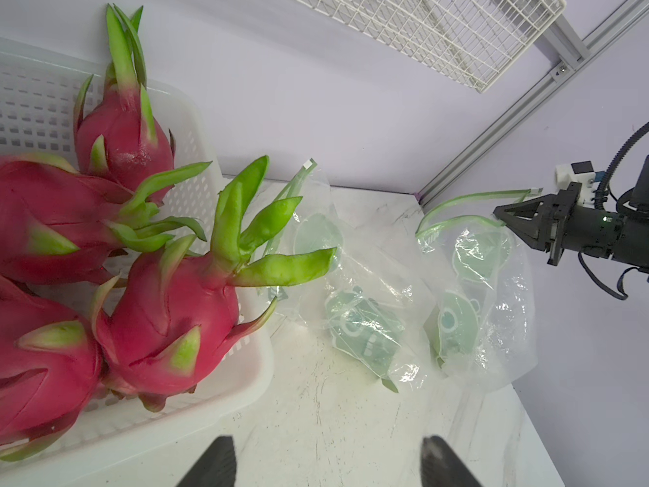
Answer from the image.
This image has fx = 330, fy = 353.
how far is the dragon fruit at (171, 325) off the gripper centerline, left or right?
Left: 11.6 cm

does the basket at (247, 386) fall within 50 cm of gripper tips
Yes or no?
Yes

Compute the distance along the gripper's forward axis from the finger tips to the dragon fruit at (171, 325).
13.2 cm

